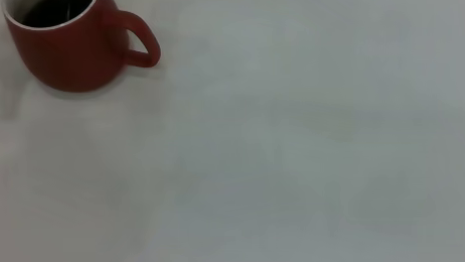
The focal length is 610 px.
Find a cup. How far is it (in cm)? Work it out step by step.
Pixel: (67, 43)
Edge pixels: (16, 46), (116, 6)
Apparent size = √((116 - 16)² + (46 - 6)²) = 108 px
True size ≈ 9.4 cm
Depth = focal length · true size / apparent size = 610 · 9.4 / 108 = 53.1 cm
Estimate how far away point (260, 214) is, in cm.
51.5
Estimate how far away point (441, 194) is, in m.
0.526
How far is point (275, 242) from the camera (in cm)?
50.3
